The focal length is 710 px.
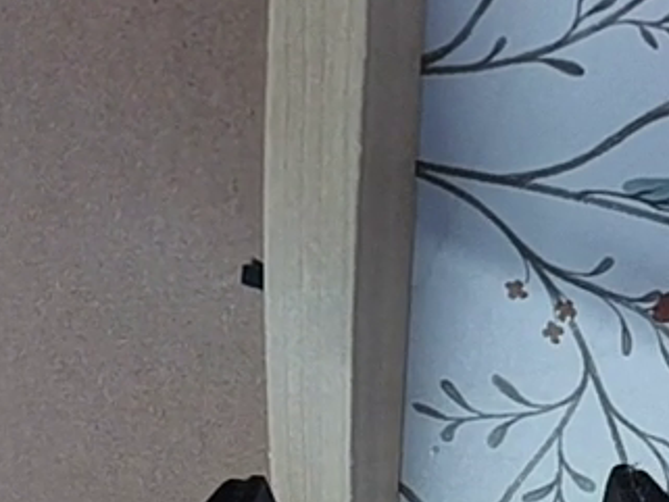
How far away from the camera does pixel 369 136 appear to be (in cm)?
11.7

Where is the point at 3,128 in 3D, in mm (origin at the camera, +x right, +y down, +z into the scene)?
(-93, -31, 182)

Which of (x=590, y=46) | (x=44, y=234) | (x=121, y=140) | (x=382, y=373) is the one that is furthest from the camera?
(x=44, y=234)

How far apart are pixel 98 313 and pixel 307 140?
0.089m

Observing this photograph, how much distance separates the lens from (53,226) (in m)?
0.179

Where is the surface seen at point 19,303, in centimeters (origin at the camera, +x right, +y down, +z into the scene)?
(-9.1, 1.7, 19.4)

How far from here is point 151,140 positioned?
0.157 m

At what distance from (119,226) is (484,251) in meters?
0.088

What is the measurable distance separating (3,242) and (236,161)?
0.294 feet

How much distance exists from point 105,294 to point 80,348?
0.021 meters

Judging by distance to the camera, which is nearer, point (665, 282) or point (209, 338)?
point (665, 282)

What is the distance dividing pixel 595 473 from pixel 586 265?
4.5 cm

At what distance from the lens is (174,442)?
0.176 metres

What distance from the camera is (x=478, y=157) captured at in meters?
0.127

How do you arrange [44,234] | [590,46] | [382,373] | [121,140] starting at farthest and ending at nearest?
[44,234] > [121,140] > [382,373] > [590,46]

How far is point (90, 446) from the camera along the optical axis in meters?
0.193

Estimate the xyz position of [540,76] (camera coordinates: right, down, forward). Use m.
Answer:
(0.036, -0.030, 0.118)

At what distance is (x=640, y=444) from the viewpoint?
12.6 cm

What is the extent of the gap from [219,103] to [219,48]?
0.45 inches

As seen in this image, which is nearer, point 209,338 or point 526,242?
point 526,242

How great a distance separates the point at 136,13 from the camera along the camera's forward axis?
0.151 metres

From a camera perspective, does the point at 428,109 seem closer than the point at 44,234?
Yes

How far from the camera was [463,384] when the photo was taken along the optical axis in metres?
0.141
